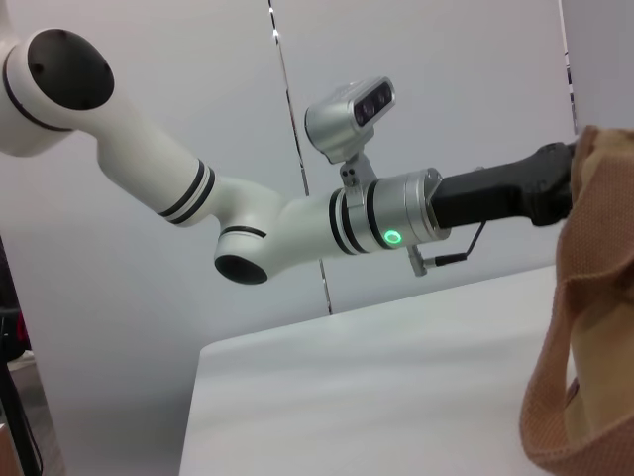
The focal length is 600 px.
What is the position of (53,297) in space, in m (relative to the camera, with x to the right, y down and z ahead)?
(-0.365, 0.078, 0.818)

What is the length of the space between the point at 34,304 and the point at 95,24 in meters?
0.380

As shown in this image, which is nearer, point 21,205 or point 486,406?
point 486,406

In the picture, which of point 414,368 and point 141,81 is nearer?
point 414,368

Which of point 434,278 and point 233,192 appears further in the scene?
point 434,278

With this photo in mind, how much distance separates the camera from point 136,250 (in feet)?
2.694

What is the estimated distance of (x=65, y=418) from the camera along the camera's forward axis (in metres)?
0.844

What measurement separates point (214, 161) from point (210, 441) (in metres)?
0.389

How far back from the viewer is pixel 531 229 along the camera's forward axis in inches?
34.97

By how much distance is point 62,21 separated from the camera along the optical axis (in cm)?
77.5

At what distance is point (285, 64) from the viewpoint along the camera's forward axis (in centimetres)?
81.7

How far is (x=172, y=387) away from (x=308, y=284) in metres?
0.241

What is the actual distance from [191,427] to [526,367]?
34.7cm

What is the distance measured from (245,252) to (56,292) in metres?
0.376

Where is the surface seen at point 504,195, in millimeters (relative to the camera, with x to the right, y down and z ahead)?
(143, -35, 478)

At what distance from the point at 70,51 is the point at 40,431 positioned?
72.32 inches

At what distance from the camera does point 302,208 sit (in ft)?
1.887

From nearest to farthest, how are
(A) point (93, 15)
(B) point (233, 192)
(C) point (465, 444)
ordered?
(C) point (465, 444)
(B) point (233, 192)
(A) point (93, 15)

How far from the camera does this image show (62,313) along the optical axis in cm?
82.3

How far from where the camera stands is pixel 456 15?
0.833 metres

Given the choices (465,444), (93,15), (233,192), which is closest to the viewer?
(465,444)

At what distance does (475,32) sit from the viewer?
83.9 cm

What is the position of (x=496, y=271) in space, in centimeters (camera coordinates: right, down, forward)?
(25.7, 4.7, 89.3)
